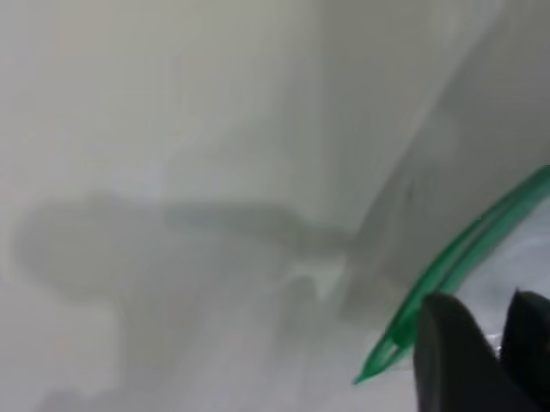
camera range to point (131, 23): 19 cm
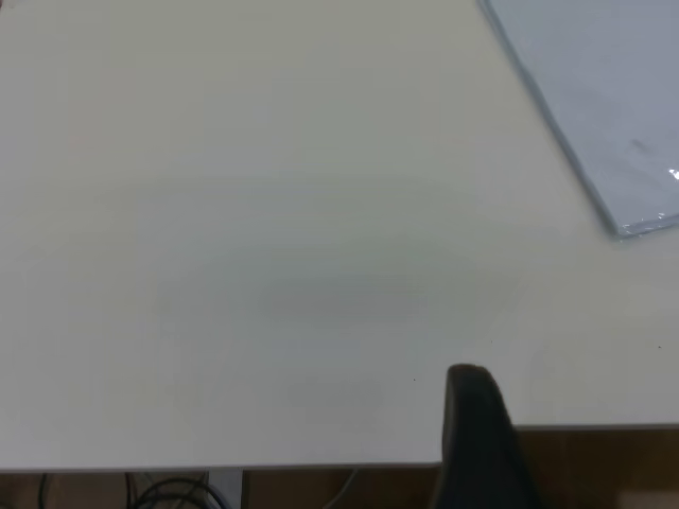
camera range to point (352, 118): 57 cm
